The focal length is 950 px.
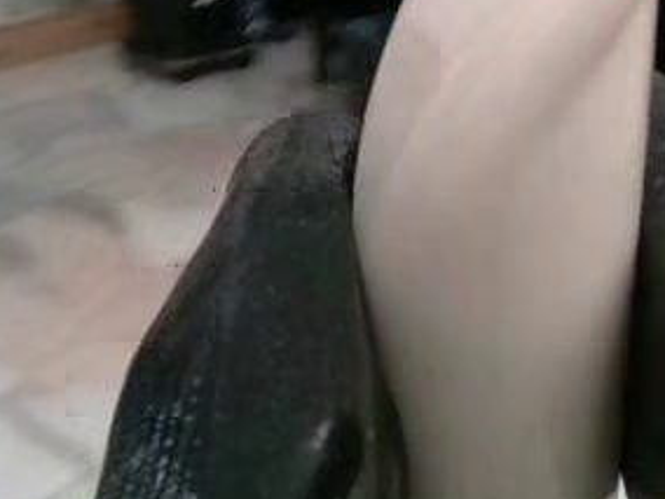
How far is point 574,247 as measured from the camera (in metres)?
0.06

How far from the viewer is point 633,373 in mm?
69

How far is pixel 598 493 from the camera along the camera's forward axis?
0.253 ft

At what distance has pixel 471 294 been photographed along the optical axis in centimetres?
6.6

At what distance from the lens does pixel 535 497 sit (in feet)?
0.25

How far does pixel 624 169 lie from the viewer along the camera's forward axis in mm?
64

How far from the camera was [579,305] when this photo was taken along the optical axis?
0.07 m
